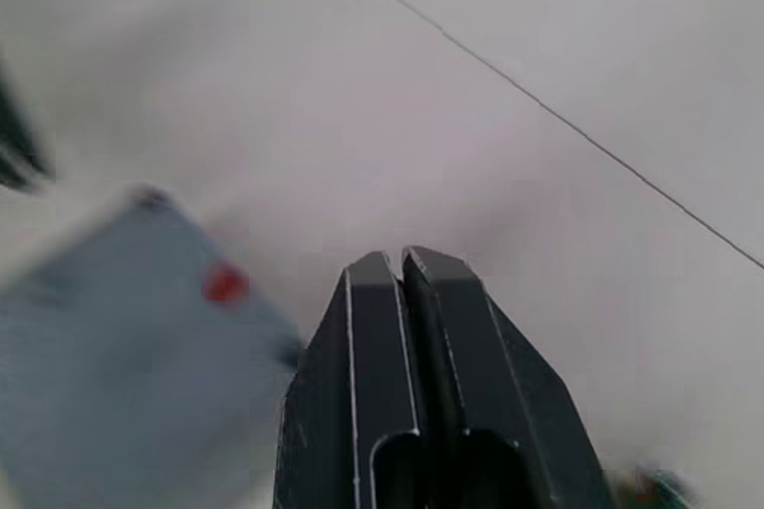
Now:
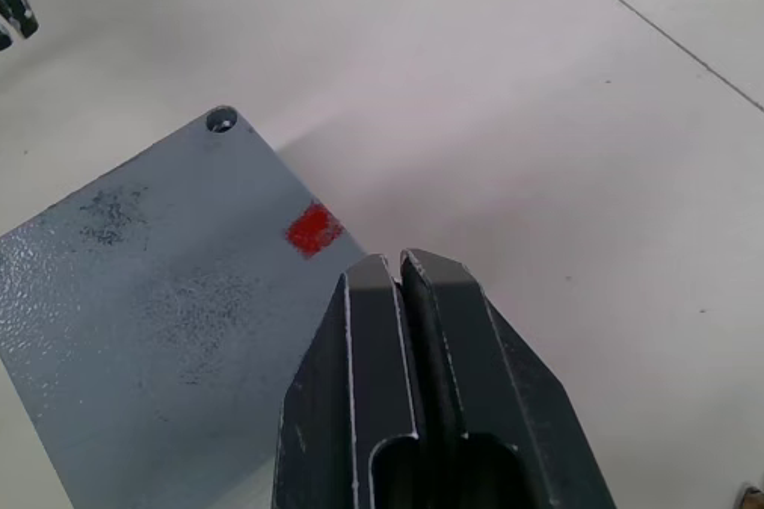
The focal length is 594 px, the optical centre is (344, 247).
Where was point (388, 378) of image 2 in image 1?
on the gripper
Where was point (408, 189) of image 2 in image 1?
[315, 255]
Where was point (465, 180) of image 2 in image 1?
[363, 244]
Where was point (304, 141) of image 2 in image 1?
[224, 219]
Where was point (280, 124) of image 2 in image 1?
[203, 206]
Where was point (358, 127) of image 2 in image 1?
[271, 204]
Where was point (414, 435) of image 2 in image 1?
on the gripper
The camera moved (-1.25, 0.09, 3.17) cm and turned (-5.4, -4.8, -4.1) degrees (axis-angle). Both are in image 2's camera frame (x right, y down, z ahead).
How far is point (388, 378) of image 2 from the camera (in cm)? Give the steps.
Match in image 1: it moves with the camera, so can't triangulate
Estimated depth ~ 6.5 cm
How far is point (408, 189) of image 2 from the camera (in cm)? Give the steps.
Match in image 1: (315, 255)
Lens distortion: small
With the camera's turn undone = (315, 255) rotated by (5.4, 4.8, 4.1) degrees = (366, 199)
Parallax in x = 366 - 408 = -42 px
Pixels from centre = 366 - 344 = 22 px
Depth = (focal length * move right - pixels from centre * move ahead) / parallax = (594 * (-1.25) - 22 * 3.17) / (-42) = (-742.5 - 69.74) / (-42) = -812.24 / (-42) = 19.3 cm
